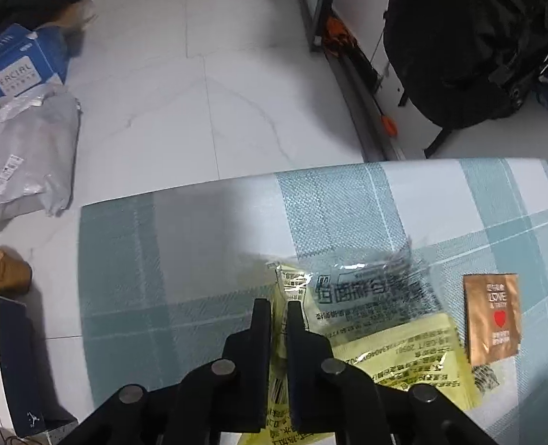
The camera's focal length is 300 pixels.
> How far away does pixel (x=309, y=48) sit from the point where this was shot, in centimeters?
84.9 cm
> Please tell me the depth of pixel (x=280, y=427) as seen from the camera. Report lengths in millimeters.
93 mm
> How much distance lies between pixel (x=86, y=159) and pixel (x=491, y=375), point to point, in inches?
33.5 in
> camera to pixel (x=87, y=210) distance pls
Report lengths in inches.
6.2 in
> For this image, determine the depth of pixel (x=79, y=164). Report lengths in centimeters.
63.7 cm
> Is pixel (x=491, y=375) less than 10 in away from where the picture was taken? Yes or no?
yes
